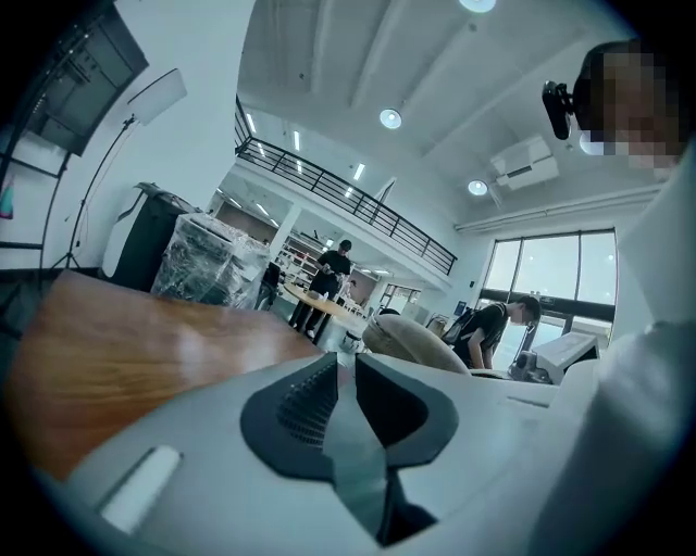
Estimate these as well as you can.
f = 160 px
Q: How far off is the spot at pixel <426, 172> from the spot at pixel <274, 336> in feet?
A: It comes to 19.8 feet.
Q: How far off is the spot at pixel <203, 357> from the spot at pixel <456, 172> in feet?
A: It comes to 20.3 feet.
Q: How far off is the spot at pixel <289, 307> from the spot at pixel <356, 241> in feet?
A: It comes to 8.7 feet.
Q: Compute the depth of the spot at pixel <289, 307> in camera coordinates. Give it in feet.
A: Its depth is about 12.2 feet.
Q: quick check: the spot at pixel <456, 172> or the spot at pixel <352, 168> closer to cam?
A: The closer one is the spot at pixel <456, 172>.
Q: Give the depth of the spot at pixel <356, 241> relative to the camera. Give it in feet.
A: The depth is 15.9 feet.
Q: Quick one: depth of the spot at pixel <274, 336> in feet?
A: The camera is 2.2 feet from the spot at pixel <274, 336>.
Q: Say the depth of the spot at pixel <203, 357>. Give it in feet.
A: It's about 1.0 feet away.
